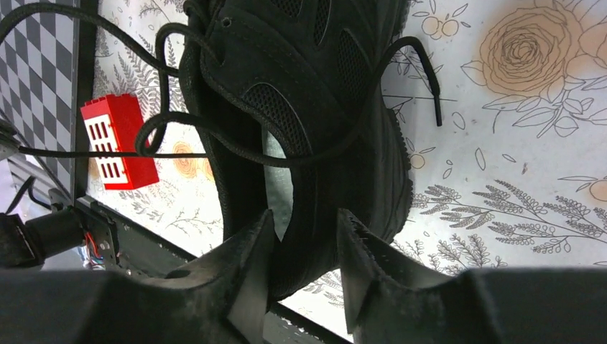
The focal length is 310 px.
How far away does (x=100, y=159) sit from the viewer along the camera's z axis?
1.147 feet

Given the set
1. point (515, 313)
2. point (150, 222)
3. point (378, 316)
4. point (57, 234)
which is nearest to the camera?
point (515, 313)

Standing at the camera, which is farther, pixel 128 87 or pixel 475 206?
pixel 128 87

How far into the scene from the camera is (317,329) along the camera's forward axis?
28.1 centimetres

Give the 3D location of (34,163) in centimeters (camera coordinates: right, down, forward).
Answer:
(-49.0, -1.6, 56.4)

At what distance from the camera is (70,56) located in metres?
0.351

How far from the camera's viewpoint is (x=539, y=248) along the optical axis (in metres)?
0.169

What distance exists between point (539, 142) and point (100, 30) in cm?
41.6

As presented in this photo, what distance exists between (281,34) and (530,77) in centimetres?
12.5

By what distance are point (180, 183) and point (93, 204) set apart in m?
0.236

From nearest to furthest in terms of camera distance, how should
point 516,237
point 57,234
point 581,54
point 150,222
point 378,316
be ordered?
point 378,316
point 581,54
point 516,237
point 150,222
point 57,234

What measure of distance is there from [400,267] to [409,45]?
145mm

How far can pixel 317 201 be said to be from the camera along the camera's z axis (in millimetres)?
131

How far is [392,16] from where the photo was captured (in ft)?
0.553

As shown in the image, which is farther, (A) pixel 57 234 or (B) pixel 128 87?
(A) pixel 57 234

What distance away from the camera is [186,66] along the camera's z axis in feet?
0.415

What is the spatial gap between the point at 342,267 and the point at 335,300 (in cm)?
14.5

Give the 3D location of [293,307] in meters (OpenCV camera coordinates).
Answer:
(-0.009, 0.128, 0.291)

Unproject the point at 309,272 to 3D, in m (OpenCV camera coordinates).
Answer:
(0.003, 0.044, 0.136)

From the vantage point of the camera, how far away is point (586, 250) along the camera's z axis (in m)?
0.157

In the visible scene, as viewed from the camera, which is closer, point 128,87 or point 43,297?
point 43,297

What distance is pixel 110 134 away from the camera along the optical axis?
0.323 meters

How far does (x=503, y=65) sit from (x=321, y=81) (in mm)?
101
